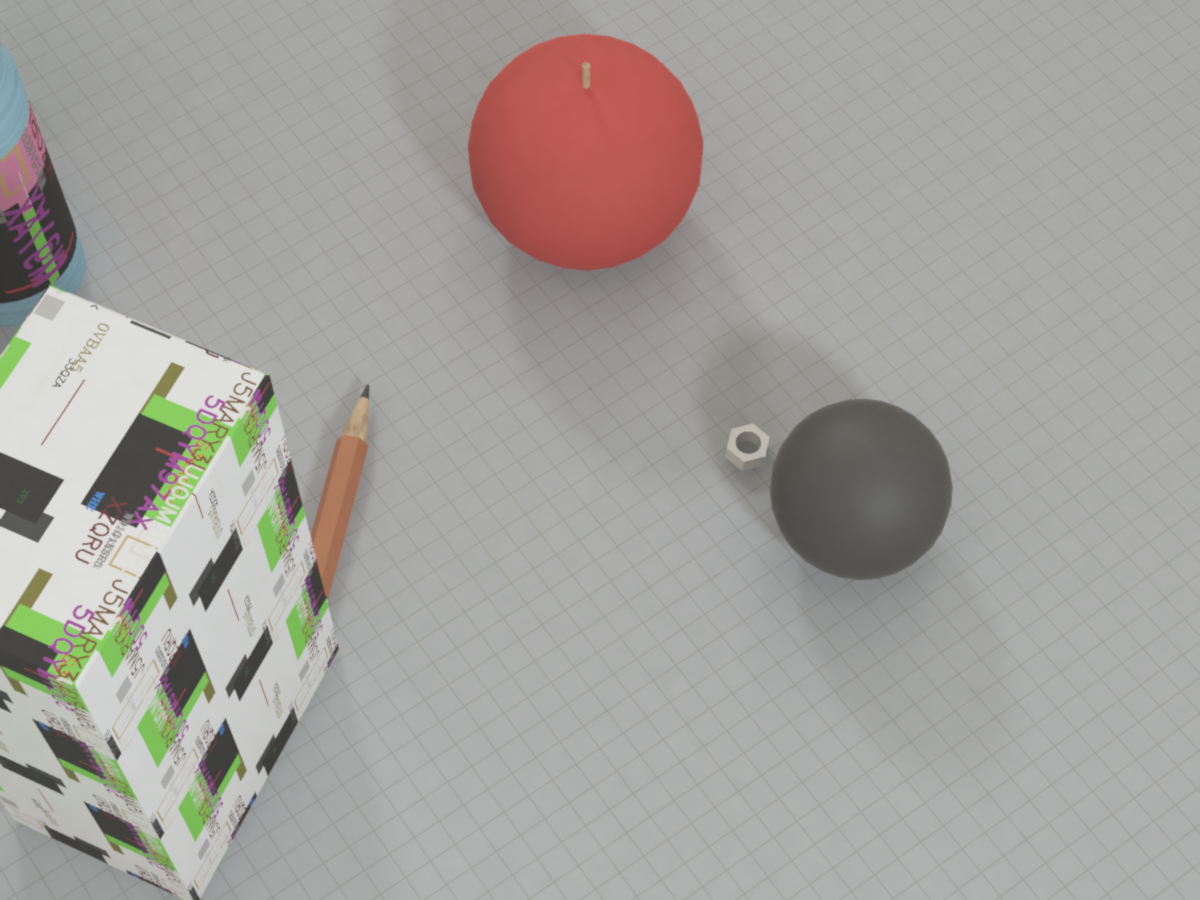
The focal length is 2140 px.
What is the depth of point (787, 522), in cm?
65.9
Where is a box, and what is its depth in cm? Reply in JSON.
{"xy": [146, 591], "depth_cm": 50.2}
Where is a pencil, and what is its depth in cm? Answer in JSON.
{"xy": [340, 492], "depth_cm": 68.9}
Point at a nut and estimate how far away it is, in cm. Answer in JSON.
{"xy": [750, 436], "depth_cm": 70.7}
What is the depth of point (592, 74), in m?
0.691
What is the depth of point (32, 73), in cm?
78.1
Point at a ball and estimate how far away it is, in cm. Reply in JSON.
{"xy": [861, 489], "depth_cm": 64.2}
